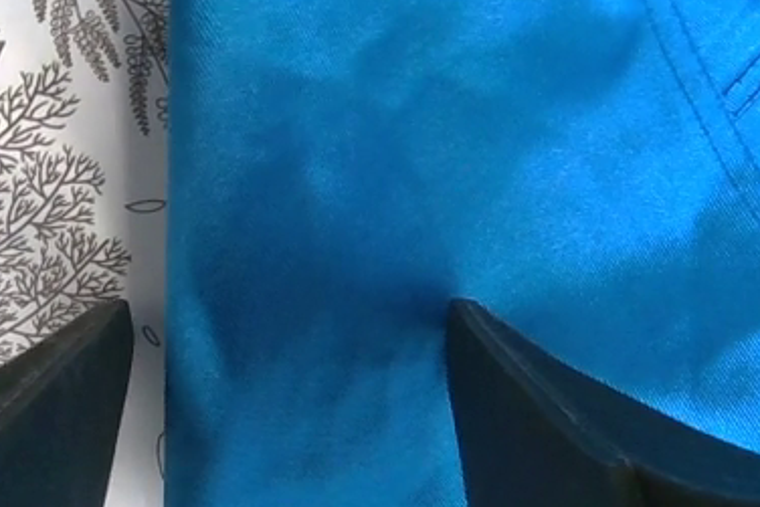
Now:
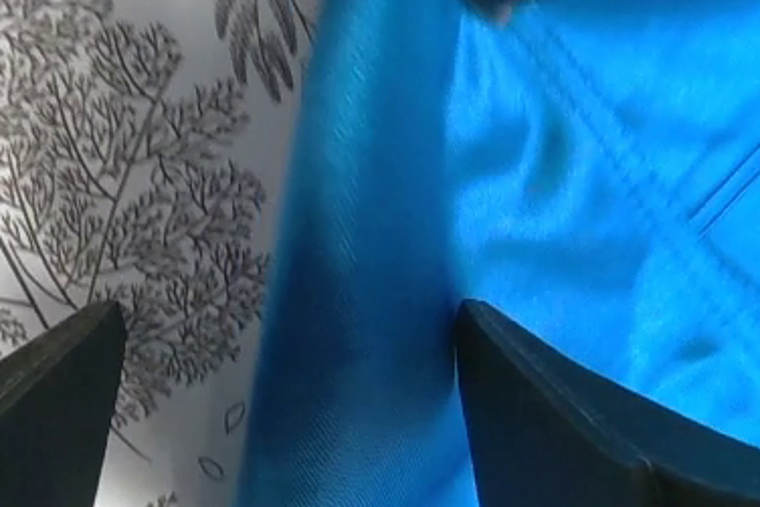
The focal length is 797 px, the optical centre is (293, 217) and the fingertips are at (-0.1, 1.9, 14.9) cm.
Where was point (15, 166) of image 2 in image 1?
out of view
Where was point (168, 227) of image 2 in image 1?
[10, 216]
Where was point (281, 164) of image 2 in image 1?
[118, 144]
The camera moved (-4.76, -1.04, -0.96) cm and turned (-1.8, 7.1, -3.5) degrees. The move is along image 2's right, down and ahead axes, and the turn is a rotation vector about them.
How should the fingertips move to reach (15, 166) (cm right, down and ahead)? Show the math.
In image 1: out of view, so can't triangulate
Estimated depth ≈ 14.5 cm
Right of the camera = (x - centre x) × depth / focal length = (15 - 293) × 14.5 / 797 = -5.1 cm
Down from the camera = (y - centre y) × depth / focal length = (166 - 217) × 14.5 / 797 = -0.9 cm
Offset = (right, down, depth) - fingertips = (-5.1, -0.9, 14.5) - (-0.1, 1.9, 14.9) = (-5.0, -2.8, -0.4) cm
Is that point where the fingertips would close? no
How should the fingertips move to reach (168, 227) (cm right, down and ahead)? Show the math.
In image 1: (10, 216)
Lens distortion: small
Corrected for the turn = (10, 216) rotated by (1.8, -7.1, 3.5) degrees = (-106, 169)
Shift in x = -106 - 168 = -274 px
Pixels from centre = -106 - 293 = -399 px
Depth = (focal length × move right - pixels from centre × move ahead) / shift = (797 × (-4.76) - (-399) × (-0.96)) / (-274) = (-3793.72 - 383.04) / (-274) = -4176.76 / (-274) = 15.2 cm
Right of the camera = (x - centre x) × depth / focal length = (168 - 293) × 15.2 / 797 = -2.4 cm
Down from the camera = (y - centre y) × depth / focal length = (227 - 217) × 15.2 / 797 = 0.2 cm
Offset = (right, down, depth) - fingertips = (-2.4, 0.2, 15.2) - (-0.1, 1.9, 14.9) = (-2.3, -1.7, 0.3) cm
Is that point where the fingertips would close? maybe
